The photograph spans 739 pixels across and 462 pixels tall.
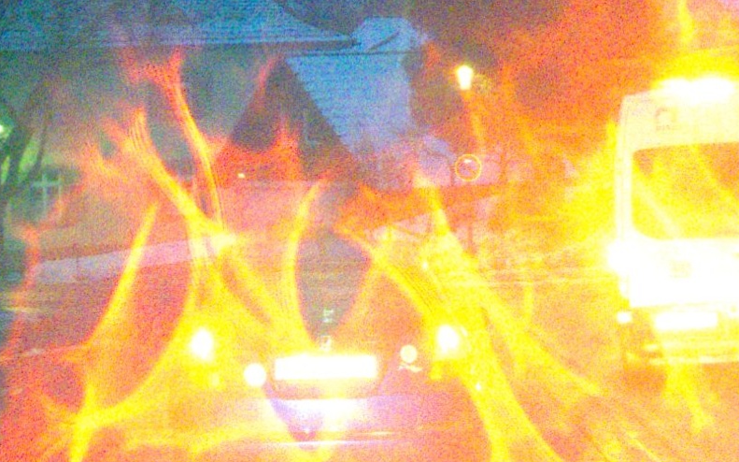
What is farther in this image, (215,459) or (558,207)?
(558,207)

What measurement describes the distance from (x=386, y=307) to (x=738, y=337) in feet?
39.6

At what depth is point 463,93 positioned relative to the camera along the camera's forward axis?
74.2 m

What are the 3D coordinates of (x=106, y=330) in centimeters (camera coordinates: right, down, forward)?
(-135, 51, 1641)

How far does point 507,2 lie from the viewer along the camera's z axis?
71.0 meters

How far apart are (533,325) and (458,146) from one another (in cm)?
5556

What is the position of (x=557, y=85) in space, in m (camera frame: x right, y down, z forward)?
(4.12, -3.16, 70.18)

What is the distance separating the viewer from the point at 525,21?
231 ft

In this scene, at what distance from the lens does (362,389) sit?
1632 cm

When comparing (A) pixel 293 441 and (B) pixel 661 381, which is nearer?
(A) pixel 293 441

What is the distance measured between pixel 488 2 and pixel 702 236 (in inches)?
1705

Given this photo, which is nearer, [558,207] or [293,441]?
[293,441]

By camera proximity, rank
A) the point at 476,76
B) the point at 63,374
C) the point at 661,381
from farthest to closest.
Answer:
1. the point at 476,76
2. the point at 661,381
3. the point at 63,374

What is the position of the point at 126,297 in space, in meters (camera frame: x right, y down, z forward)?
(-1.25, 0.34, 16.45)

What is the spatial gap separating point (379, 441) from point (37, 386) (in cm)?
176

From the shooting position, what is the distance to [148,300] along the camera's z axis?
16.4 meters

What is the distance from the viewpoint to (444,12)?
74668 millimetres

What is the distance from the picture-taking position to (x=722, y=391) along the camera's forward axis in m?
28.1

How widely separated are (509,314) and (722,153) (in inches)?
474

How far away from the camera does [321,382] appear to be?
53.7ft

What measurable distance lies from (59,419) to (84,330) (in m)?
0.46

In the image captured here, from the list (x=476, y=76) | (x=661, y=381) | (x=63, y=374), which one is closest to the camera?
(x=63, y=374)

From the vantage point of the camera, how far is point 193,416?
16.3 m
